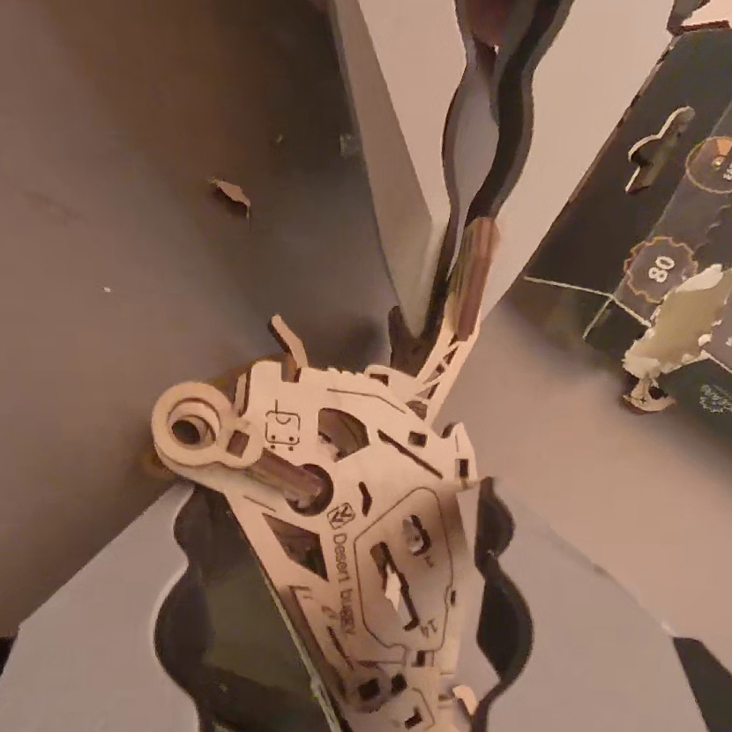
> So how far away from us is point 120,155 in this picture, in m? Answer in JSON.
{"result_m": 0.203}
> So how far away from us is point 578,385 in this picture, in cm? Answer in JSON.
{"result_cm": 20.8}
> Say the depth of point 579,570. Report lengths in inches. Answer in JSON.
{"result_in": 4.0}
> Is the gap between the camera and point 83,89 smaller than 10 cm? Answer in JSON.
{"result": false}
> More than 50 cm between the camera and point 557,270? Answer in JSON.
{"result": false}
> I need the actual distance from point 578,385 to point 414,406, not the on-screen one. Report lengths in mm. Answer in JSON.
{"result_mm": 81}
